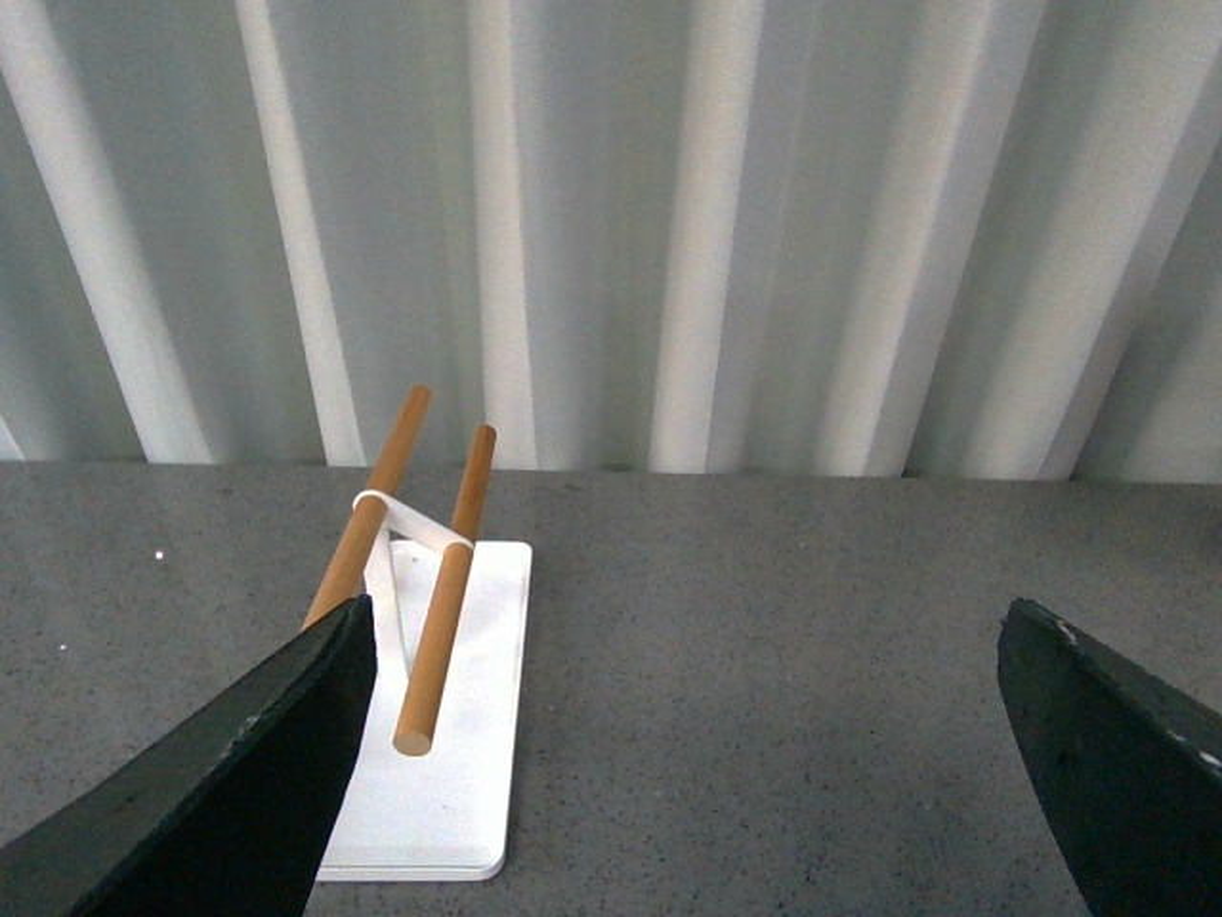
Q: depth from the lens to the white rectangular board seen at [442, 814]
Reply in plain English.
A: It's 15.3 in away.
